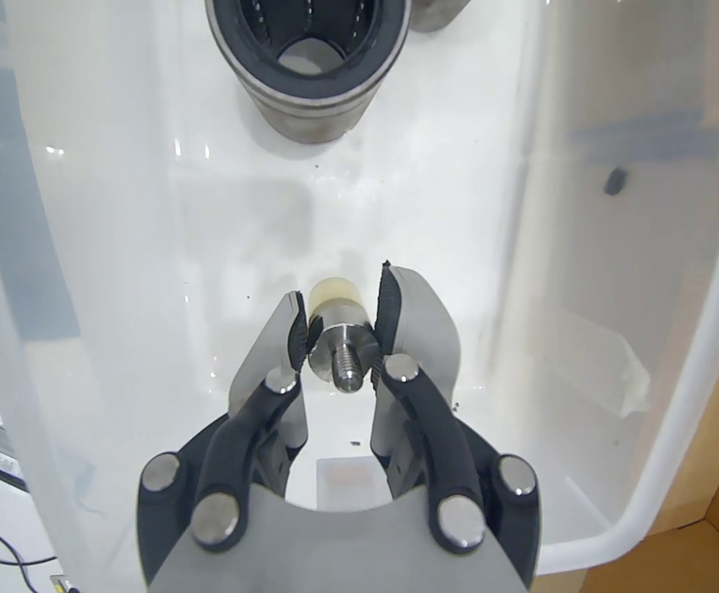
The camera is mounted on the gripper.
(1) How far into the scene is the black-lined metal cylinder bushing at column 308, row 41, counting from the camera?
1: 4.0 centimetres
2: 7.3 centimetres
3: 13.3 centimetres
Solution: 3: 13.3 centimetres
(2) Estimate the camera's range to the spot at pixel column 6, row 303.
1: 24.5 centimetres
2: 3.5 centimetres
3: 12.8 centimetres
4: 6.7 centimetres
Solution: 4: 6.7 centimetres
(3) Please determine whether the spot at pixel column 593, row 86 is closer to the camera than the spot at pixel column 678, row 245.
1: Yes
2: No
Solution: 2: No
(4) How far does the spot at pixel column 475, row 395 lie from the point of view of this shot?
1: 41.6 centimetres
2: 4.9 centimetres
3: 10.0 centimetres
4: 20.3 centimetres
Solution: 4: 20.3 centimetres
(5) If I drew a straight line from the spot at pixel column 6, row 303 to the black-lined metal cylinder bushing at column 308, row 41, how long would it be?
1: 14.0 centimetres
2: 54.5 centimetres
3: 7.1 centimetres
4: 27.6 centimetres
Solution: 1: 14.0 centimetres
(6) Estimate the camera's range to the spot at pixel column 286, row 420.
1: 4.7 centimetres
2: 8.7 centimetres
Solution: 2: 8.7 centimetres
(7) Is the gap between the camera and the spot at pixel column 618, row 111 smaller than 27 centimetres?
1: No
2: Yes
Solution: 2: Yes
